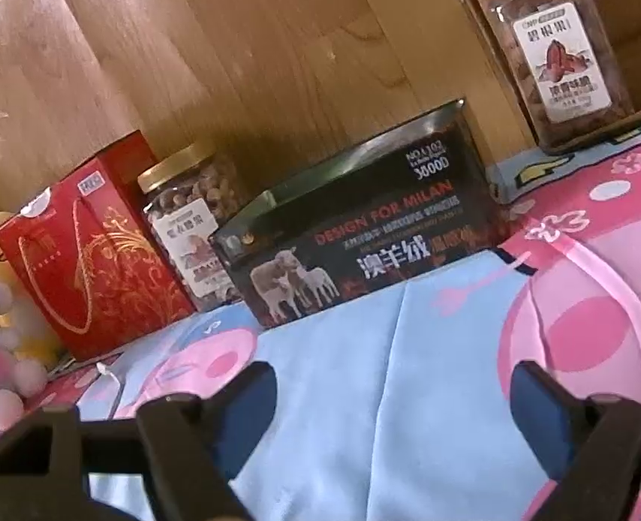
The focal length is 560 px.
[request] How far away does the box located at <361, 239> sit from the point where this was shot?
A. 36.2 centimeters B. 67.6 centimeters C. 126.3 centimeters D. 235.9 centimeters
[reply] A.
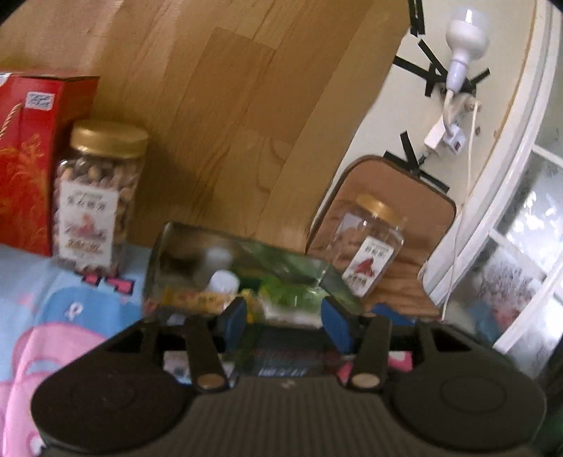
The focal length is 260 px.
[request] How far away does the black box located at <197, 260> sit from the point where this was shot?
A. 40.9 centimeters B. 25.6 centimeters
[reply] B.
